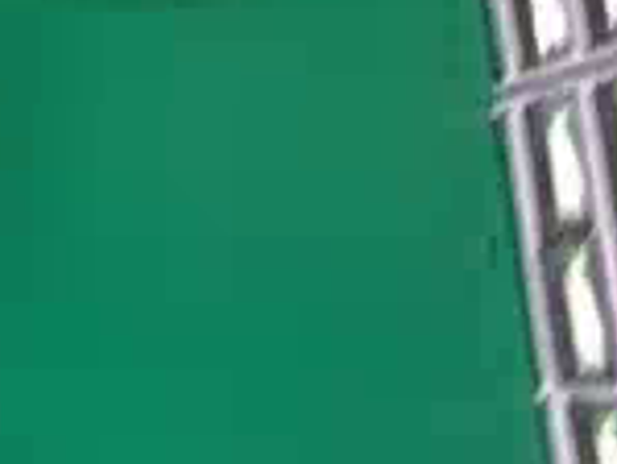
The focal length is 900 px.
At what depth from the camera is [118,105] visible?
0.361 m

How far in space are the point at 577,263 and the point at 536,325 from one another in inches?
1.68

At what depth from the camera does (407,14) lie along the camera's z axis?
0.506 meters

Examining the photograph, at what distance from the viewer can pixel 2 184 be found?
31.8cm

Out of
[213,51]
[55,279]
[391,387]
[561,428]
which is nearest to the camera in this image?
[55,279]

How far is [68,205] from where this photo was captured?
1.105ft

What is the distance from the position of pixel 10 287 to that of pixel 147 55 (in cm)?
12.0

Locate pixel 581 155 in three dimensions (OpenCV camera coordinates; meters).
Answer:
(0.139, -0.042, 0.505)

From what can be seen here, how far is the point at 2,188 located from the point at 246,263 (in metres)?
0.118

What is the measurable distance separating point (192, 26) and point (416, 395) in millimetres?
206

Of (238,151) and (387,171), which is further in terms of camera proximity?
(387,171)

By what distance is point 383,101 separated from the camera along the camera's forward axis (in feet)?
1.567

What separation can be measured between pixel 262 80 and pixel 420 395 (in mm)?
169

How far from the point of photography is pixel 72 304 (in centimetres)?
33.2

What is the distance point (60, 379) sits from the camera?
324 millimetres

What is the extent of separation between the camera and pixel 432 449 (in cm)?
45.7

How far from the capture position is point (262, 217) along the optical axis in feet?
1.333

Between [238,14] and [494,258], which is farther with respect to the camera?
[494,258]

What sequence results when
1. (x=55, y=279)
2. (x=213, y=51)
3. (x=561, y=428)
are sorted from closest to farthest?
(x=55, y=279) < (x=213, y=51) < (x=561, y=428)

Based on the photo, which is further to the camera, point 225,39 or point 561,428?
point 561,428

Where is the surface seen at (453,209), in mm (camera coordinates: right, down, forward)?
(74, -13, 503)

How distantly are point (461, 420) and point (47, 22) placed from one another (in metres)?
0.281

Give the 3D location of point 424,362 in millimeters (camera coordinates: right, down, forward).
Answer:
(53, 63, 465)
